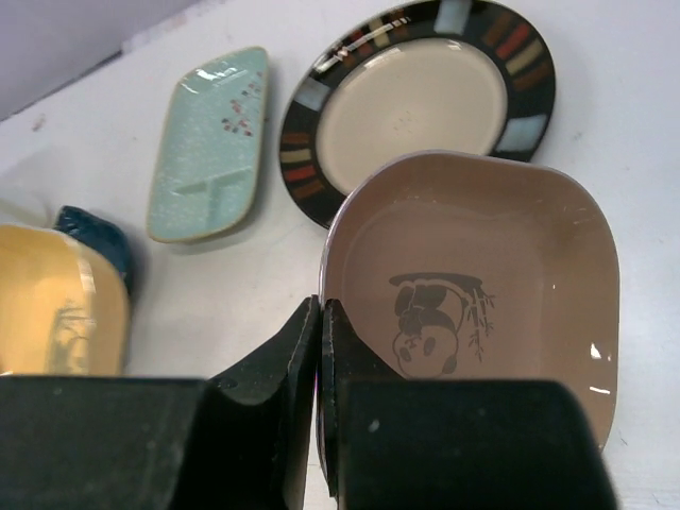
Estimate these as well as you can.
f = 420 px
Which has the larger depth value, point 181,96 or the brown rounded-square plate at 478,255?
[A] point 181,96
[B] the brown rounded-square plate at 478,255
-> A
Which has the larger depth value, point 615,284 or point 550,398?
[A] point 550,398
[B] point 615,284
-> B
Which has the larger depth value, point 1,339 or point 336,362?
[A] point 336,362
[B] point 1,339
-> B
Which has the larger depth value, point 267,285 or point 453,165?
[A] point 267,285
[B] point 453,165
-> A
